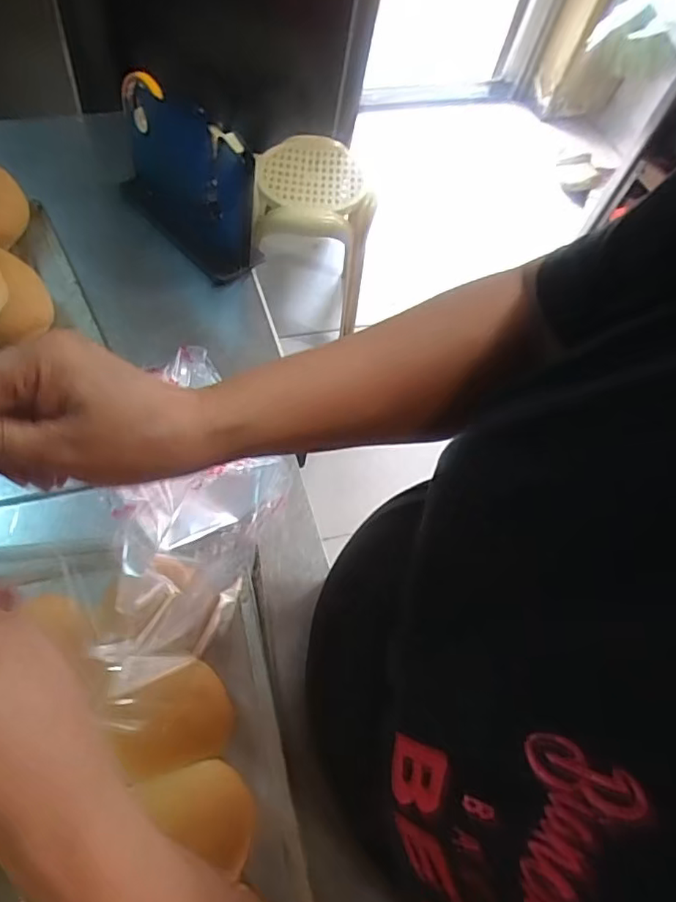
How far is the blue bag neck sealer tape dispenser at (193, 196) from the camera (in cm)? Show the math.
Edge pixels: (129, 125), (257, 254)
Physical size ≈ 20.6 cm
Apparent size = sqrt((257 - 129)^2 + (254 - 125)^2) = 182 px
Focal length ≈ 570 px
Distance from the camera = focal length * physical size / apparent size = 570 * 20.6 / 182 = 64.5 cm
